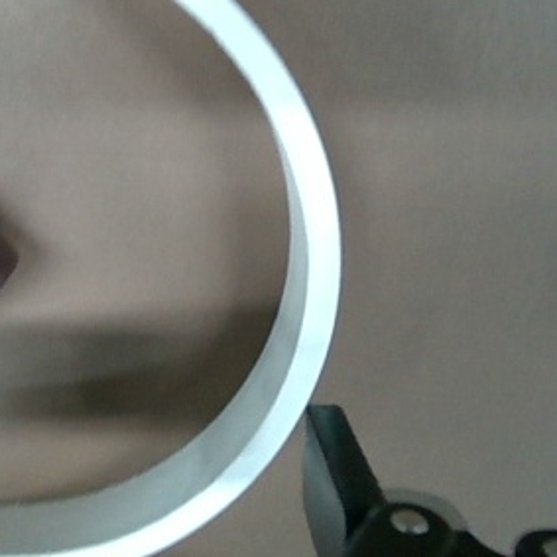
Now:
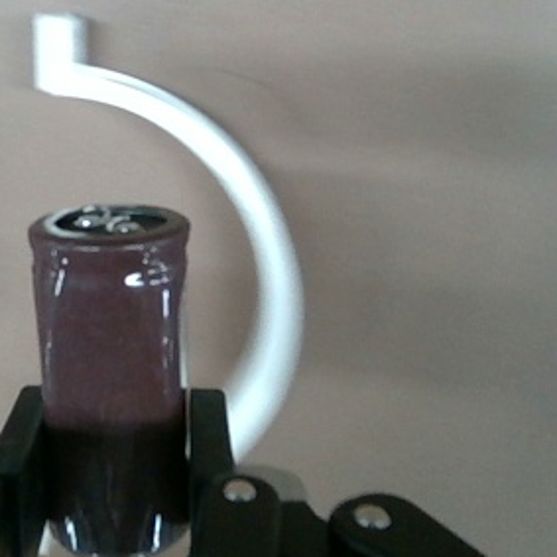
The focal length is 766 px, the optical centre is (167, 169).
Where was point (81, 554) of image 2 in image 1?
moved
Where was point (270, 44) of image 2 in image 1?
out of view
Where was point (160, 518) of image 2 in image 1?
moved
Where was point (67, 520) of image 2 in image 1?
moved
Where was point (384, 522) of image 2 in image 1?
on the gripper
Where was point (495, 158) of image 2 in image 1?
out of view
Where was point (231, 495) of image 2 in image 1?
on the gripper
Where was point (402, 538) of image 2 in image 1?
on the gripper
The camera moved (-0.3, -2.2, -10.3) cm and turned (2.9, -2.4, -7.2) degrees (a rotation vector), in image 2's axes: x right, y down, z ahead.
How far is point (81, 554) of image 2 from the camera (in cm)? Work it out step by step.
In image 1: it moved, so can't triangulate
Depth ≈ 14.1 cm
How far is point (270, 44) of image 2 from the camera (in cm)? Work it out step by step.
In image 1: out of view, so can't triangulate
Depth ≈ 26.6 cm
